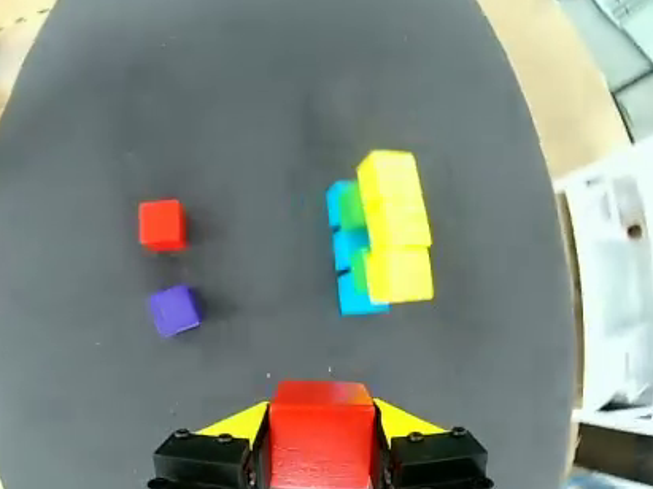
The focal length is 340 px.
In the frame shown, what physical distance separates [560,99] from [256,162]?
2.138 meters

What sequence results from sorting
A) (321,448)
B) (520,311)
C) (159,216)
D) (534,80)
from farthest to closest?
(534,80), (520,311), (159,216), (321,448)

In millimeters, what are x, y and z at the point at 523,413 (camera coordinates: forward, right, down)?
(292, 221, 182)

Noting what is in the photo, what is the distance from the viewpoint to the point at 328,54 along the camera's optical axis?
0.324 meters

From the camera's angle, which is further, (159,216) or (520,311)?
(520,311)

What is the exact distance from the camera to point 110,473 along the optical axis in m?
0.186

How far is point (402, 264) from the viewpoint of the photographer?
194 mm

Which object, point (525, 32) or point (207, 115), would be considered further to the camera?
point (525, 32)

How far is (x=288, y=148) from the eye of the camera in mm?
287

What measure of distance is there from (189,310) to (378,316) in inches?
5.95

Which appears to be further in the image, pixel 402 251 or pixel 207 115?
pixel 207 115

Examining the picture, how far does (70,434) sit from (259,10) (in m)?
0.469

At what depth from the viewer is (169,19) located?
0.291 metres

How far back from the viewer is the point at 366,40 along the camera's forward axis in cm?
34.3

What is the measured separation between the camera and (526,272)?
0.328 meters

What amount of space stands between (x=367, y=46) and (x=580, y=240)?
1.403 metres

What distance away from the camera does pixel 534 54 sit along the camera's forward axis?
1594 mm

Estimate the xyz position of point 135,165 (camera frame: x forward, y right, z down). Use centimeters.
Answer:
(25.0, -16.2, -7.2)

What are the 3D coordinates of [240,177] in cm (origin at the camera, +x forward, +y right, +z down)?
(27.1, -7.1, -5.7)

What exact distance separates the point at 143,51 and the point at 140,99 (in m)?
0.071

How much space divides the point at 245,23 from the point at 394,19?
19.2 centimetres

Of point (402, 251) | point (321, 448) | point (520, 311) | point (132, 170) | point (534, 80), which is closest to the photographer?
point (321, 448)

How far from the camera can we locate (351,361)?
0.260 metres
